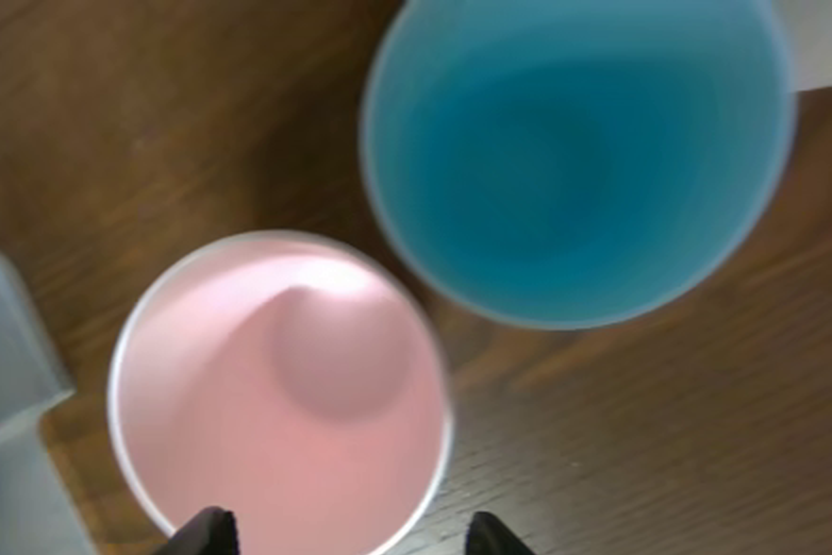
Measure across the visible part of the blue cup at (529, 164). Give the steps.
Actual size: about 7.7 cm
Edge pixels: (363, 164), (783, 164)
Size in the image = 783 - 363 = 420 px
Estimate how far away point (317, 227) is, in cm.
20.9
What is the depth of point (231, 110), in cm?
20.9
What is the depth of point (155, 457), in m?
0.147
